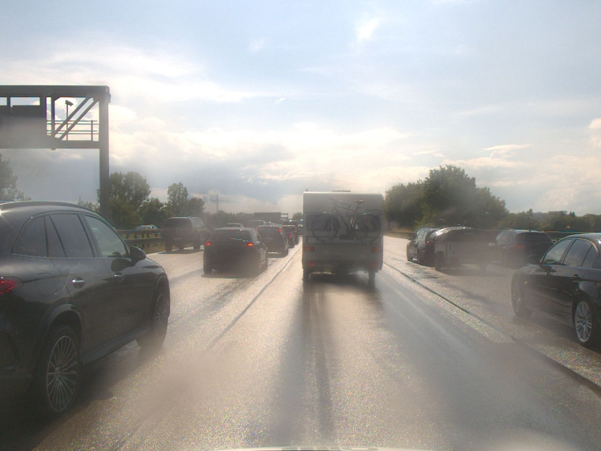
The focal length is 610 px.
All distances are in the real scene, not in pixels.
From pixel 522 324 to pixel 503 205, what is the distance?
72.4m

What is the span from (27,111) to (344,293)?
23.9m

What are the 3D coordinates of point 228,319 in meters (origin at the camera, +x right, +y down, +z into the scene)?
(-1.17, 1.46, 9.83)

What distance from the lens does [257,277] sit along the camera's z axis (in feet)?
58.7

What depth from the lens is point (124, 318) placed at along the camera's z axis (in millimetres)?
6029

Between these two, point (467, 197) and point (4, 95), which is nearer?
point (4, 95)

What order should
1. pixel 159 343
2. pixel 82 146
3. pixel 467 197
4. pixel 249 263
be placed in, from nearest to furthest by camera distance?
pixel 159 343 → pixel 249 263 → pixel 82 146 → pixel 467 197

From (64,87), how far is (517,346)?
91.2ft

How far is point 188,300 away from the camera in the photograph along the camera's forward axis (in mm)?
12275

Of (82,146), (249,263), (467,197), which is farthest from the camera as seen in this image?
(467,197)

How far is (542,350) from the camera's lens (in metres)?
7.56

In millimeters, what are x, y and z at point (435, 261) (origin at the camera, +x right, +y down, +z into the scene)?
(5302, 1349, 23799)

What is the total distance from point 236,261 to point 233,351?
10677mm

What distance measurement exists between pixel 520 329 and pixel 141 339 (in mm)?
5584

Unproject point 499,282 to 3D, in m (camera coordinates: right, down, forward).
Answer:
(5.51, 1.49, 16.81)

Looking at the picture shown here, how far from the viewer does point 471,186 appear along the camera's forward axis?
7603cm

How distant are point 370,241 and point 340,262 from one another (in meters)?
0.96

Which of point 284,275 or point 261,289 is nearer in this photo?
point 261,289

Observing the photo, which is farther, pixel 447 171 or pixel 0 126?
pixel 447 171

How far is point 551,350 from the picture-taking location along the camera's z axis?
7.56m

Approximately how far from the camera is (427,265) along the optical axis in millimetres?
23617

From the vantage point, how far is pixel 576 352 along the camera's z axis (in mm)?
7487

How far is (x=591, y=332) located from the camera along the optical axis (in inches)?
308
